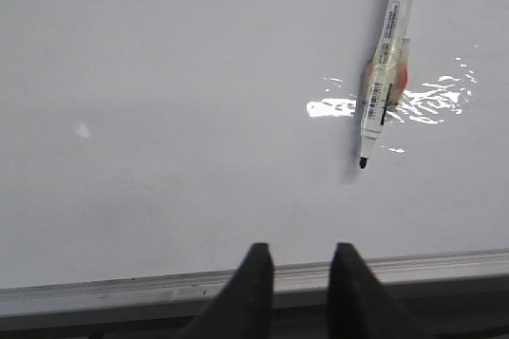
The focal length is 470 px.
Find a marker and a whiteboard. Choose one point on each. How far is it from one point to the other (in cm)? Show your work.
Marker: at (385, 63), depth ~ 29.7 cm
Whiteboard: at (180, 71), depth ~ 31.3 cm
Offset across the image ~ 13.3 cm
Depth offset = 31.3 - 29.7 = 1.6 cm
Total distance = sqrt(offset across the image**2 + depth offset**2) = sqrt(13.3**2 + 1.6**2) = 13.4 cm
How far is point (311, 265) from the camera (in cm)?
32.8
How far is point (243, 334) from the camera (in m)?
0.075
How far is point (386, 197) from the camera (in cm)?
32.8
